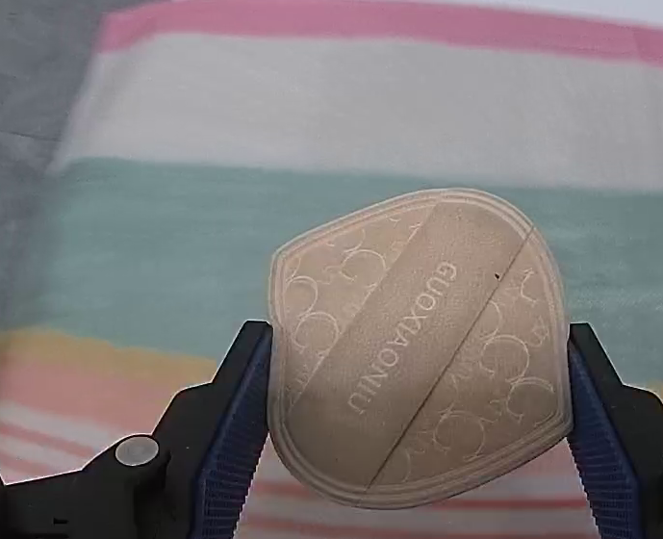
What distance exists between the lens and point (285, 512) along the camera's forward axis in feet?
0.618

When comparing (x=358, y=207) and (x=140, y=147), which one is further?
(x=140, y=147)

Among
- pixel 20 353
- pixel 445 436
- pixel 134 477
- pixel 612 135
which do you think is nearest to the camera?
pixel 134 477

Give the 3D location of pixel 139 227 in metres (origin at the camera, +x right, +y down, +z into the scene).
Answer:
(-0.082, -0.016, 0.241)

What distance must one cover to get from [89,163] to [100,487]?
217 mm

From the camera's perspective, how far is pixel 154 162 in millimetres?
255

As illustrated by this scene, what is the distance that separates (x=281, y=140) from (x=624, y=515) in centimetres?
21.3

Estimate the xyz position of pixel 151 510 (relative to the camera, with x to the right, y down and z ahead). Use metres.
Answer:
(-0.026, 0.034, 0.076)

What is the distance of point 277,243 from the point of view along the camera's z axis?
23.2 cm

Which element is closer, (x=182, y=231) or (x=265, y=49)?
(x=182, y=231)

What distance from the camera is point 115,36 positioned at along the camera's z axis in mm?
303

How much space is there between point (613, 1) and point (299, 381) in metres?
0.291

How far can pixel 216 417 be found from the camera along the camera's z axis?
0.090m

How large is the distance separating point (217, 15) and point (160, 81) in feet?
0.173

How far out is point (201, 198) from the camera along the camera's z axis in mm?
245

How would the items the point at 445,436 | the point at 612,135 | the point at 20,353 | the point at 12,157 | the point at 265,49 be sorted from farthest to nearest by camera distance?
the point at 12,157, the point at 265,49, the point at 612,135, the point at 20,353, the point at 445,436

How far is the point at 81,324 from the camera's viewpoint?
22.4 centimetres

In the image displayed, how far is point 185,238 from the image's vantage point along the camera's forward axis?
23.7 cm

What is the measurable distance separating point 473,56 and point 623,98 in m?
0.077

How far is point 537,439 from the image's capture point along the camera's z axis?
101 mm

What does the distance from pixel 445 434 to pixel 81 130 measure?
0.807 ft

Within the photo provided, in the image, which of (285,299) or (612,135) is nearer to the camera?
(285,299)

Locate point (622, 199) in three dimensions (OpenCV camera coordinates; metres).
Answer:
(0.122, -0.027, 0.227)
